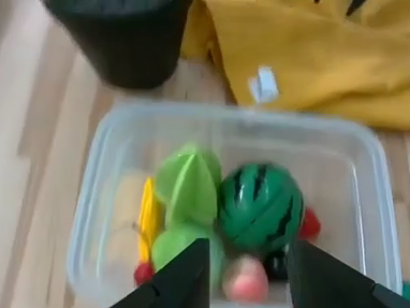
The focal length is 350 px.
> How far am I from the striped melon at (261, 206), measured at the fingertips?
4.3 inches
